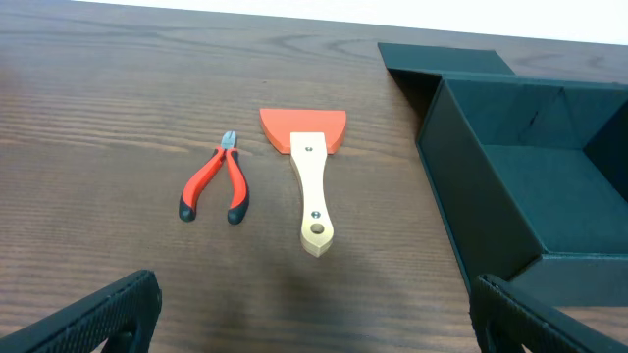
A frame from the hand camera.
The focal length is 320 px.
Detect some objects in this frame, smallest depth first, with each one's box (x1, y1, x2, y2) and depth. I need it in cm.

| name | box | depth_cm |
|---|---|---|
| red pliers | [179, 131, 249, 225] | 30.2 |
| orange scraper | [260, 109, 346, 257] | 31.3 |
| dark green bin | [380, 43, 628, 306] | 31.9 |

